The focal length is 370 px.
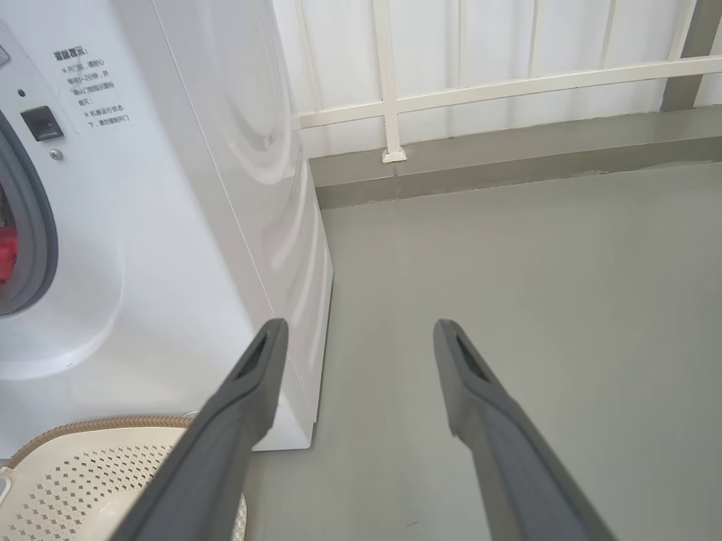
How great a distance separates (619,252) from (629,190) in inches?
12.36

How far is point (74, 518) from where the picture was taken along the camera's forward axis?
0.458 meters

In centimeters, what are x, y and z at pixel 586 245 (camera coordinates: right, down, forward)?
(49.5, -5.5, 83.5)

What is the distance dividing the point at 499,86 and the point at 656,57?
1.452 ft

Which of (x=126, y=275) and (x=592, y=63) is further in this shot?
(x=592, y=63)

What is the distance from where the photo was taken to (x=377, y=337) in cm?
69.8

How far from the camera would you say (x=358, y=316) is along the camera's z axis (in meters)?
0.753

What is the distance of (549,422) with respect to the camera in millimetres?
513

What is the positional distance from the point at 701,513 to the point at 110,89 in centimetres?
69.4

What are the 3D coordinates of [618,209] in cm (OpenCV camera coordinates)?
(63.2, -15.0, 93.6)

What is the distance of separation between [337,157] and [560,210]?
739 millimetres

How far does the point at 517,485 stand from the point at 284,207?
19.27 inches

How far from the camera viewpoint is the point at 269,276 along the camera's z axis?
41.9cm

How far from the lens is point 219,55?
0.354 metres

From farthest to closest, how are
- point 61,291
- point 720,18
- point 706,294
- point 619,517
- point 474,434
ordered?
point 720,18
point 706,294
point 619,517
point 61,291
point 474,434

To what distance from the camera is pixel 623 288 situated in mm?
710

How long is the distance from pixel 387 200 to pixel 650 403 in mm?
842

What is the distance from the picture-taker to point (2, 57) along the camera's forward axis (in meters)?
0.237

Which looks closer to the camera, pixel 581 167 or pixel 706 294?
pixel 706 294

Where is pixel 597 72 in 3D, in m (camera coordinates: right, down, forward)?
(0.663, -0.557, 1.085)

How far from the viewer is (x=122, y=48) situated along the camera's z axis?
0.222 metres

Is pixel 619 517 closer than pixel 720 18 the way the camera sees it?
Yes

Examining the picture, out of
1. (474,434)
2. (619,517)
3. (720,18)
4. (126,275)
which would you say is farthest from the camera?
(720,18)
